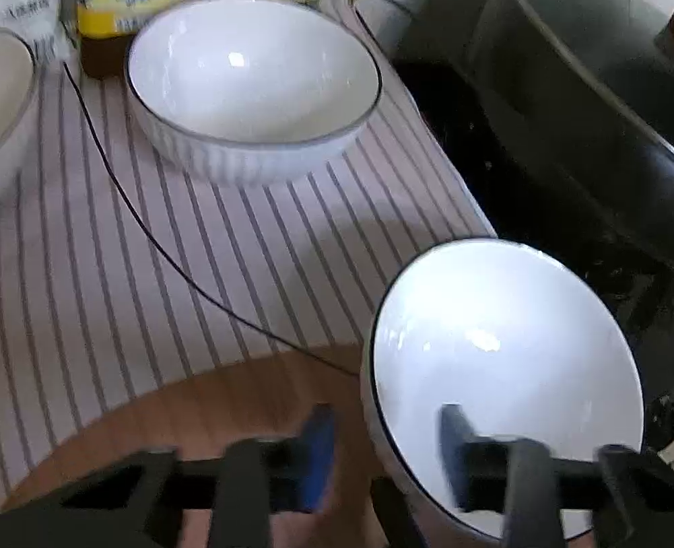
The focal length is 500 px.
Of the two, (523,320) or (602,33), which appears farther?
(602,33)

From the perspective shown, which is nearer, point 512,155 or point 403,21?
point 512,155

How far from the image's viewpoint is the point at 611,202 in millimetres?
247

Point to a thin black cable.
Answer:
(155, 241)

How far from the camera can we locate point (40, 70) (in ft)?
0.84

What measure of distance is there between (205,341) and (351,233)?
0.304 feet

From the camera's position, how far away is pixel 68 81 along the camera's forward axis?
25.8 centimetres

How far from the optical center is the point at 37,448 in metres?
0.16

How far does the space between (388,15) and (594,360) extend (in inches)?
13.20

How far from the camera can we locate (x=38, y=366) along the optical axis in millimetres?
179

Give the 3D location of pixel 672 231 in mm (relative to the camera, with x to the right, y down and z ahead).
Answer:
(187, -26, 236)

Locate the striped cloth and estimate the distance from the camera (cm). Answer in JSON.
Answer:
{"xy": [7, 301], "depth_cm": 18.8}

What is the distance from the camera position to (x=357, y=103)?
0.751 feet

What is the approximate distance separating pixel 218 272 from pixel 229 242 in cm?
1.7

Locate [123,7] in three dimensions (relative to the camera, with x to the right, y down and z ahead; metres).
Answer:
(-0.120, -0.146, 0.230)

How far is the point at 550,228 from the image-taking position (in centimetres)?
29.0

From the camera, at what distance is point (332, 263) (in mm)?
241

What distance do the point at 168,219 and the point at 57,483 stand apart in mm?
129

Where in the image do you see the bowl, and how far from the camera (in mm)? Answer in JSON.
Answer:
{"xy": [512, 369], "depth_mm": 196}

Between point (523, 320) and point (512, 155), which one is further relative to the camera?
point (512, 155)
